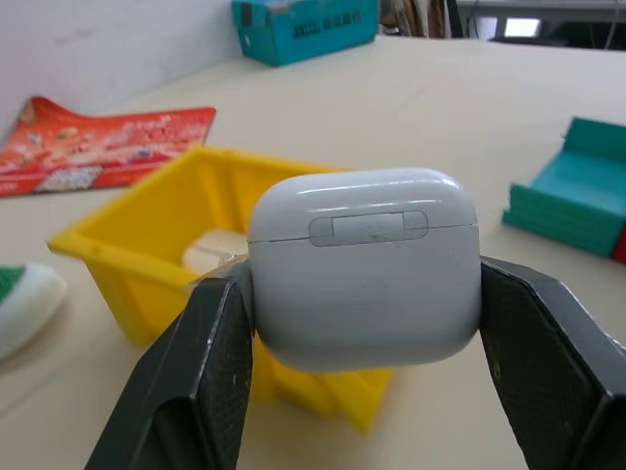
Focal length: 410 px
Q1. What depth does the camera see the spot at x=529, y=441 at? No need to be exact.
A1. 7 centimetres

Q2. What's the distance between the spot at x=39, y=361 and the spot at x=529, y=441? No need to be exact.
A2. 27 centimetres

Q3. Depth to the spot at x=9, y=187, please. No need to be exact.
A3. 44 centimetres

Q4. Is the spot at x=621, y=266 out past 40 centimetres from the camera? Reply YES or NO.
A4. NO

